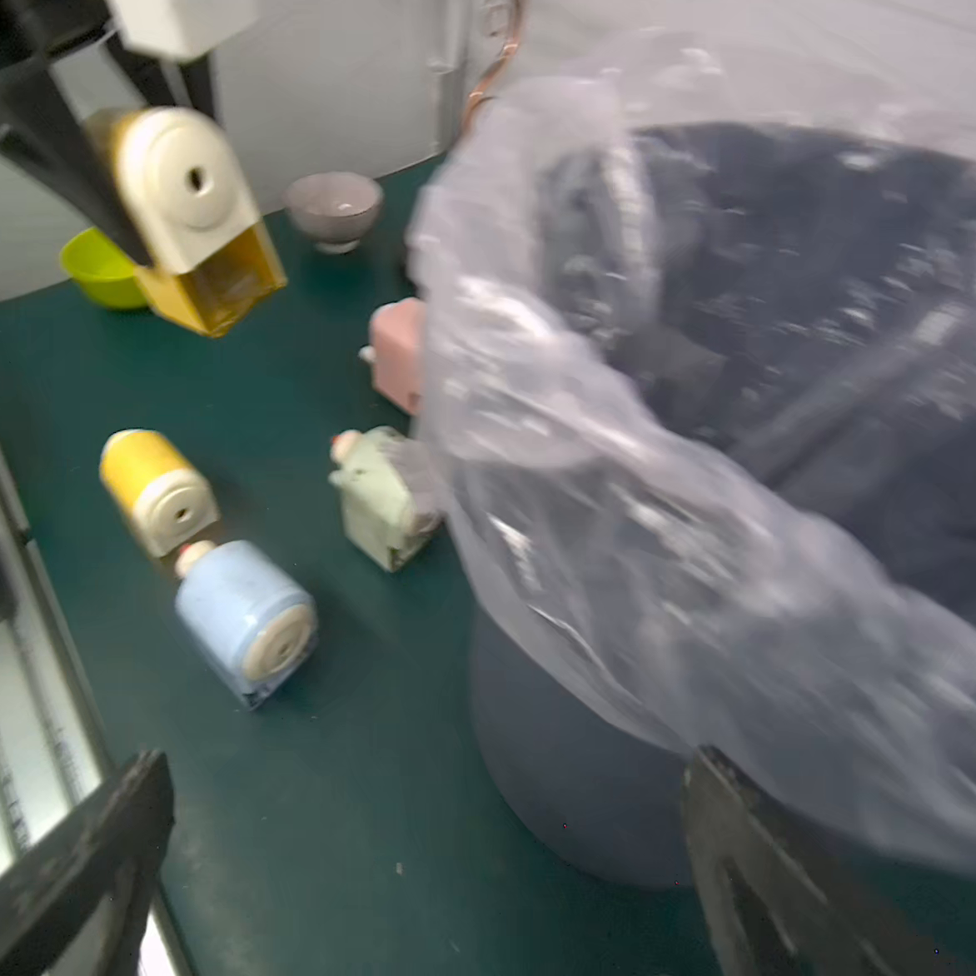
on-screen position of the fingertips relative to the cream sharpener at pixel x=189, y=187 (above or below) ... below
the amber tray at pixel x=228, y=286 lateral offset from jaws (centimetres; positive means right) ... -9.3
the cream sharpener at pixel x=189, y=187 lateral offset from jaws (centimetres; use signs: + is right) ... -9.2
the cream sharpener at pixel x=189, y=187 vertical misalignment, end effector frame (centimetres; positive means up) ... 8.0
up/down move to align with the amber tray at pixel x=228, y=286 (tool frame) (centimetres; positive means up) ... 4.0
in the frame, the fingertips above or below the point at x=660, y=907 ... above
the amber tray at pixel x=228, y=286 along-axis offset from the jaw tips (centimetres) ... 20.8
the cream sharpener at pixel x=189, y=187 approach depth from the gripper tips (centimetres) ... 17.7
